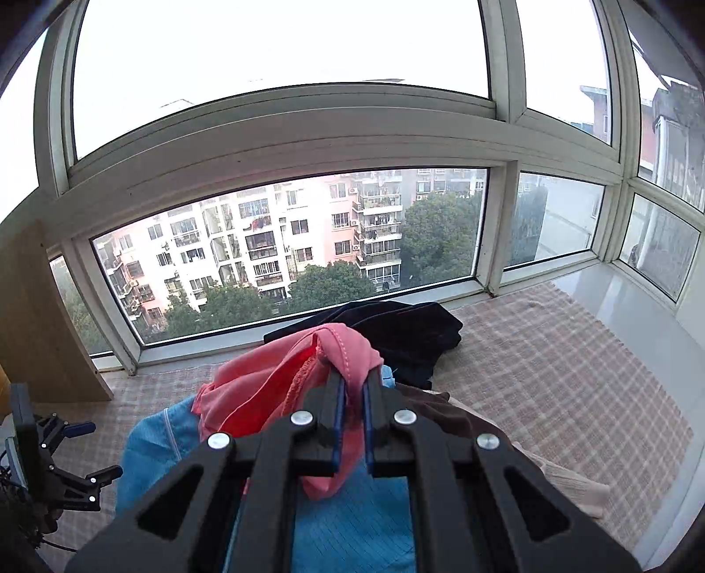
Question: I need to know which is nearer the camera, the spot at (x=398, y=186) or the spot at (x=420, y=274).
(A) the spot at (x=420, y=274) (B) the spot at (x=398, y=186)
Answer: B

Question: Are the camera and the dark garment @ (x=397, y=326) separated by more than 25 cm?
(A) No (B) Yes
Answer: B

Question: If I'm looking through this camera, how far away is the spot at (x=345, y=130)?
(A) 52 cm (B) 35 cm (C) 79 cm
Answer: B

